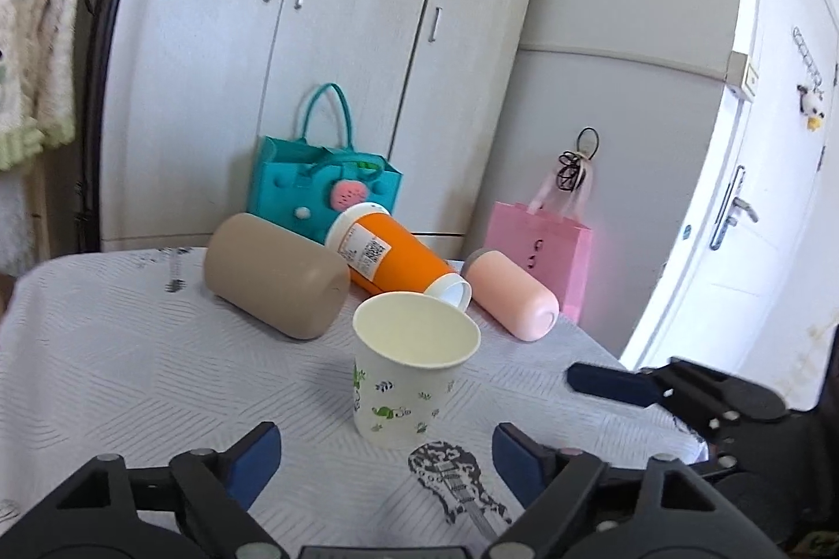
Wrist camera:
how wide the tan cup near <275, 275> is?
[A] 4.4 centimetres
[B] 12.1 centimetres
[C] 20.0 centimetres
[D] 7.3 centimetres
[D]
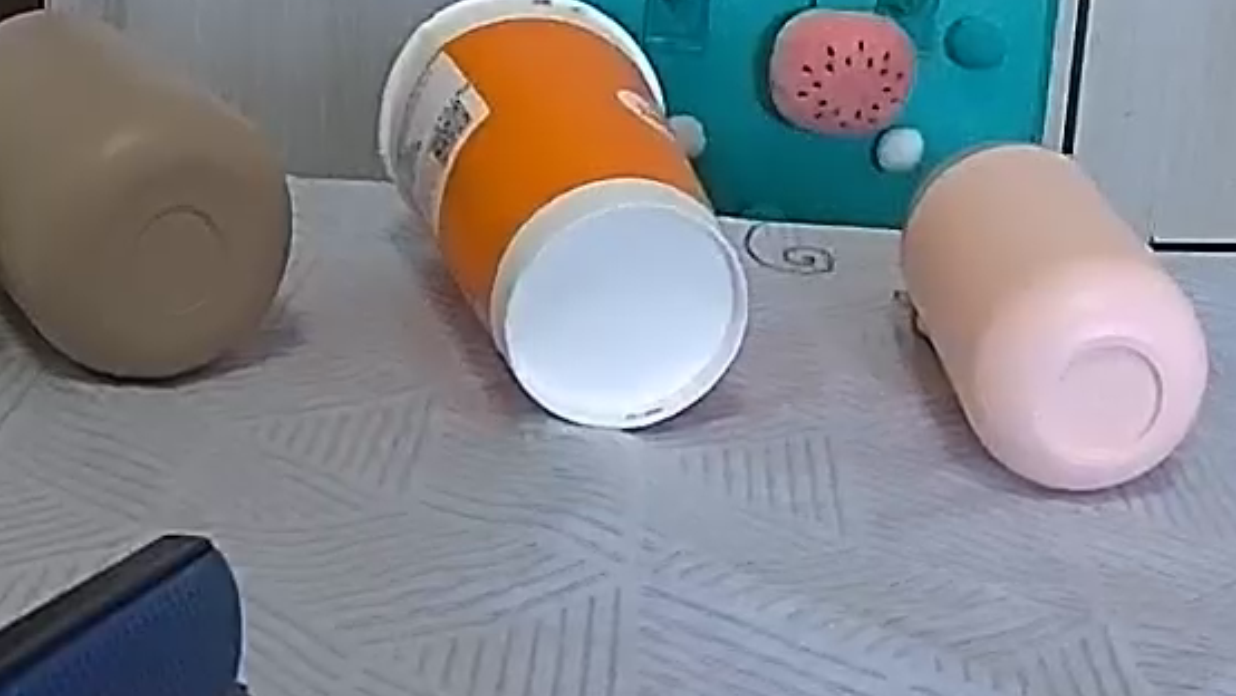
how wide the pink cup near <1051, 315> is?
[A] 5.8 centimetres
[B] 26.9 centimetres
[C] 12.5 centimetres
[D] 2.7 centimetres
[A]
